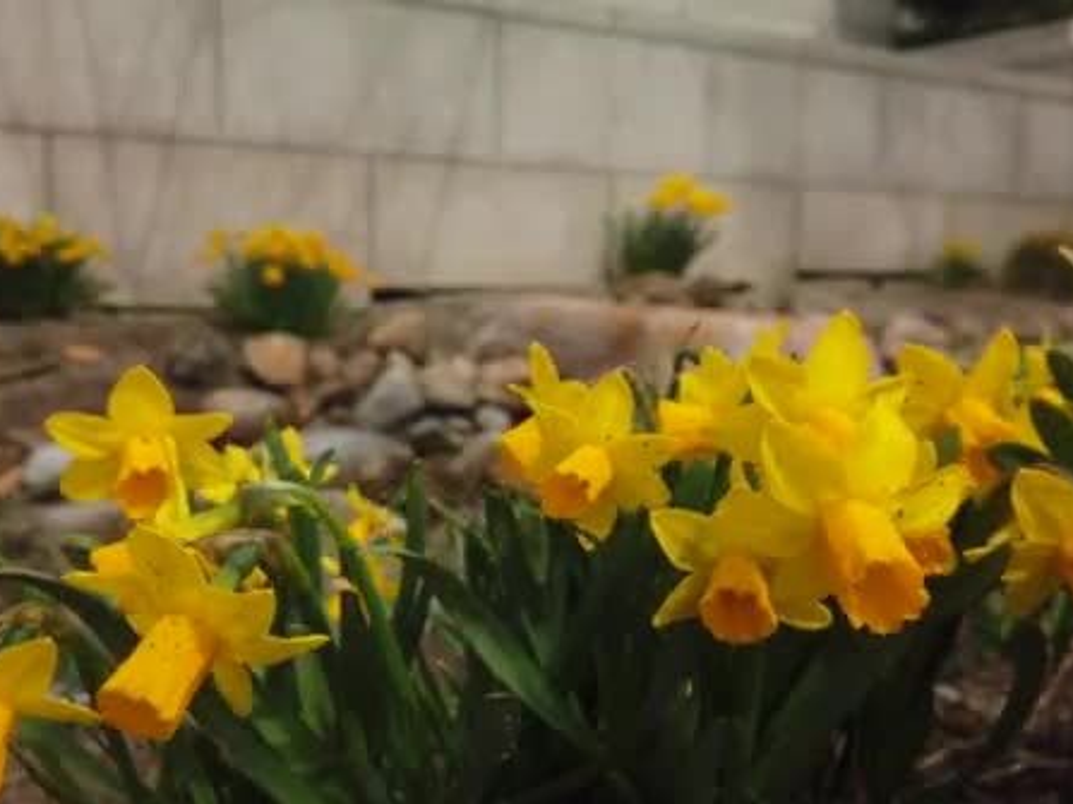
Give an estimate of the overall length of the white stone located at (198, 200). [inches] 15.4
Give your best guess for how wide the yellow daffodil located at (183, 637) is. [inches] 2.3
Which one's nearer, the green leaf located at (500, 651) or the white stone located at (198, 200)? green leaf
